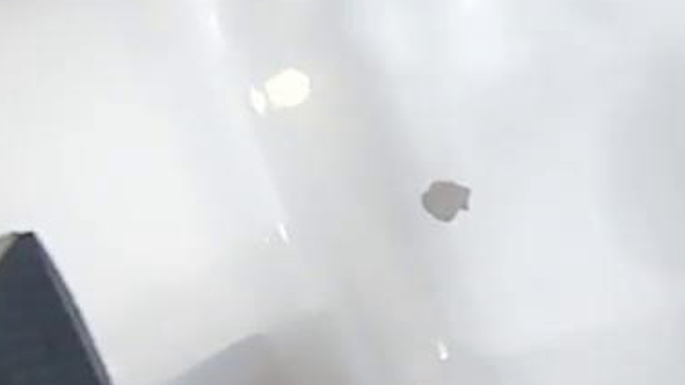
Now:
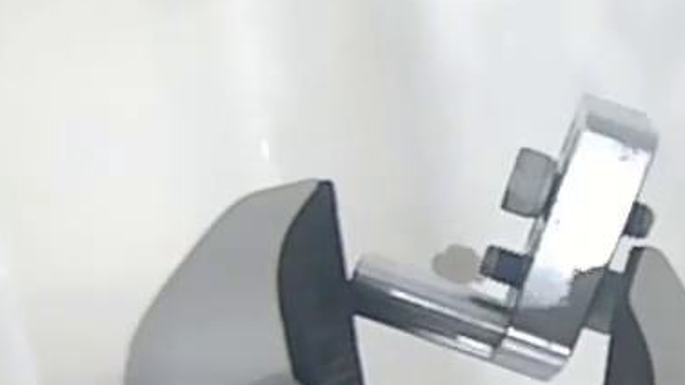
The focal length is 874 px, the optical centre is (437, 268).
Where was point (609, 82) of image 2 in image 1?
[532, 9]
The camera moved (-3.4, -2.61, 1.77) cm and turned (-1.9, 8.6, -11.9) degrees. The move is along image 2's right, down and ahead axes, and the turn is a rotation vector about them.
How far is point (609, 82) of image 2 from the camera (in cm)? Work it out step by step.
Same point in image 1: (532, 9)
Lens distortion: small
With the camera's turn undone = (532, 9) rotated by (1.9, -8.6, 11.9) degrees = (456, -8)
Parallax in x = 456 - 609 = -153 px
Pixels from centre = 456 - 437 = 19 px
Depth = (focal length * move right - pixels from centre * move ahead) / parallax = (874 * (-3.4) - 19 * 1.77) / (-153) = (-2971.6 - 33.63) / (-153) = -3005.23 / (-153) = 19.6 cm
